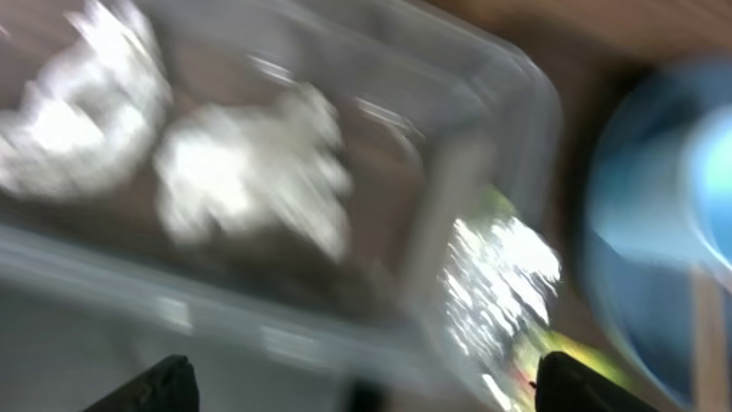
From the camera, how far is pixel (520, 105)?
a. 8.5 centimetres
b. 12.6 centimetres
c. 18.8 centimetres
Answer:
c
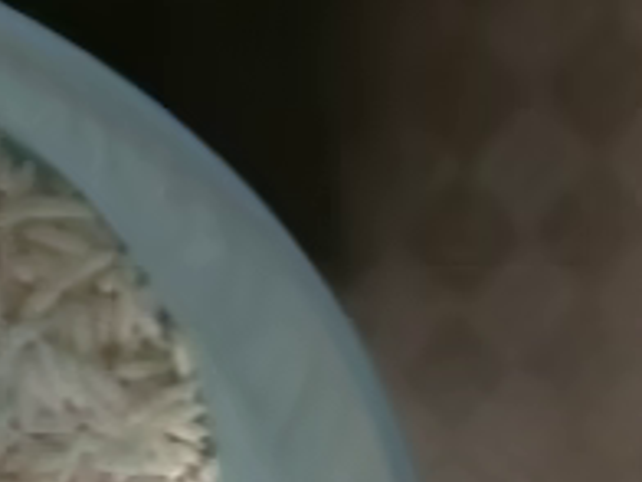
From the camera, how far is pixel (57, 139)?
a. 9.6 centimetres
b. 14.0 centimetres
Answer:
a
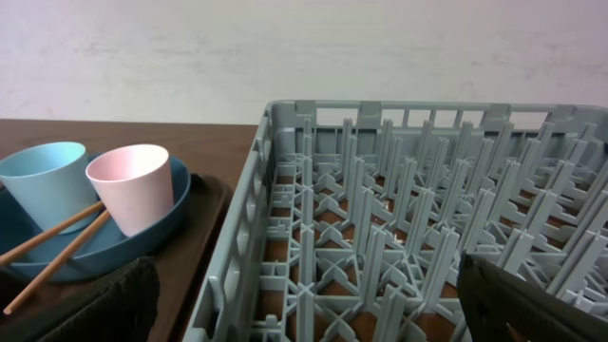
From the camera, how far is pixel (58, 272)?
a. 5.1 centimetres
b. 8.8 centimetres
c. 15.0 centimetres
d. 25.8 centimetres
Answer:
d
